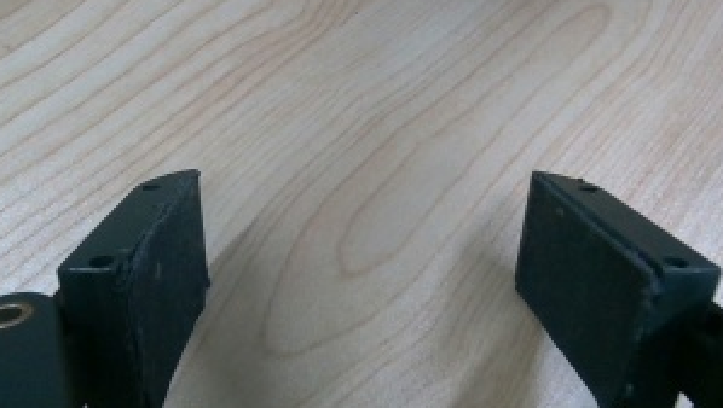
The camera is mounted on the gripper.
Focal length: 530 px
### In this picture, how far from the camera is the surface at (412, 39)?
Approximately 13.7 cm.

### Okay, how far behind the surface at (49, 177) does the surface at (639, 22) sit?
Approximately 3.3 cm.

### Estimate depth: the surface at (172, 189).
Approximately 8.4 cm.

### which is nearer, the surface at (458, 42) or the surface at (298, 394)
The surface at (298, 394).

